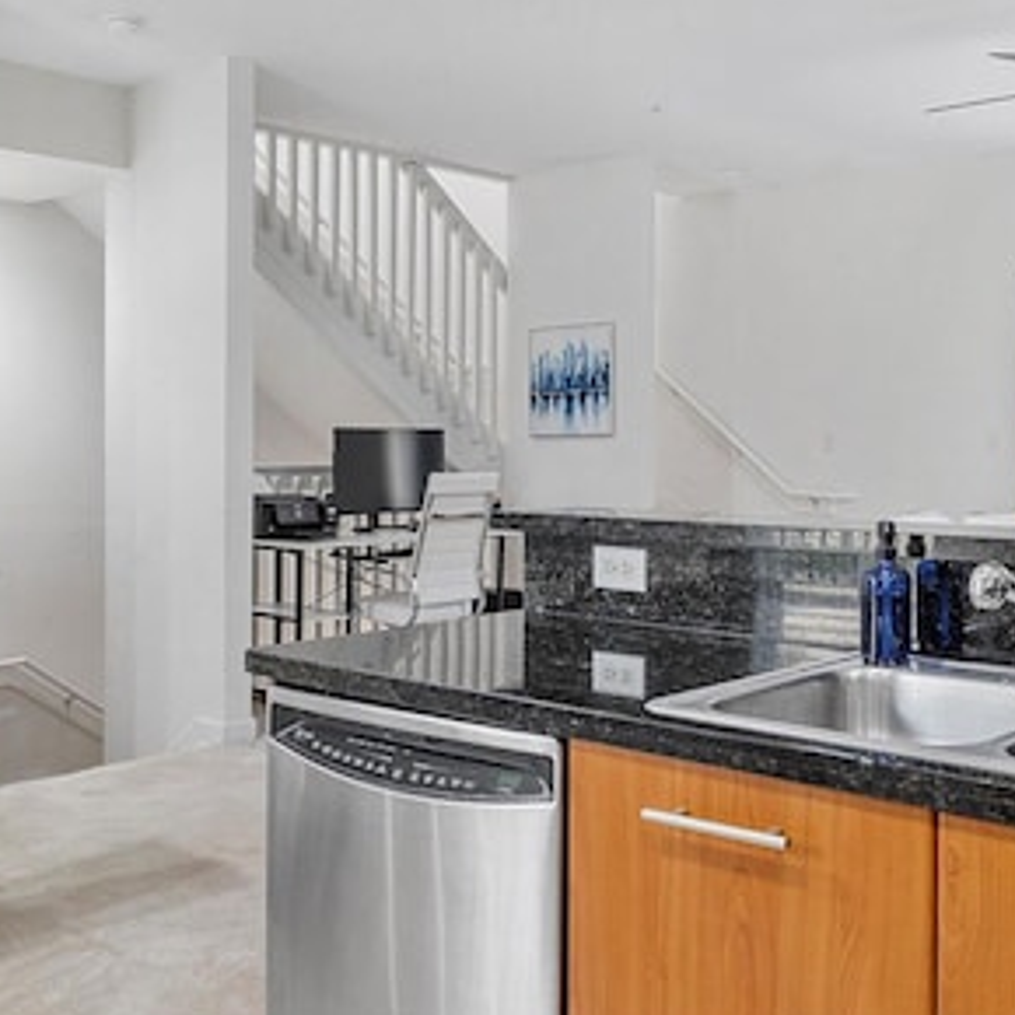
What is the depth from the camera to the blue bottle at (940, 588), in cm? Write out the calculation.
Edge pixels: (923, 536), (933, 656)
Real span parallel to the image plane ≈ 17.9 cm
Span in pixels = √((933 − 923)² + (656 − 536)²) = 120 px
Focal length ≈ 1280 px
Distance from the camera = focal length × real span / span in pixels = 1280 × 17.9 / 120 = 190.9 cm
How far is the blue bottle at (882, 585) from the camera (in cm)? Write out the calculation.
Edge pixels: (886, 521), (886, 667)
Real span parallel to the image plane ≈ 21.1 cm
Span in pixels = 667 − 521 = 146 px
Distance from the camera = focal length × real span / span in pixels = 1280 × 21.1 / 146 = 185.0 cm
